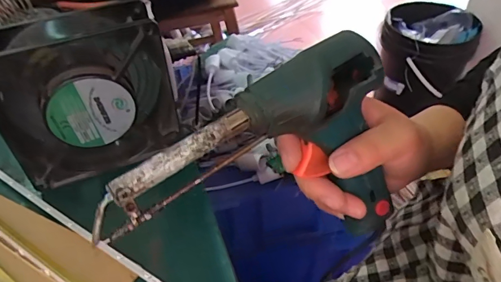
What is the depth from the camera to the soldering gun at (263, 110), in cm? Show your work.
Edges: (95, 209), (391, 208)
Physical size across the line of sight ≈ 18.0 cm
Size in pixels = √((391 − 95)² + (209 − 208)²) = 296 px
Focal length ≈ 410 px
Distance = focal length × physical size ÷ size in pixels = 410 × 18.0 ÷ 296 = 24.9 cm
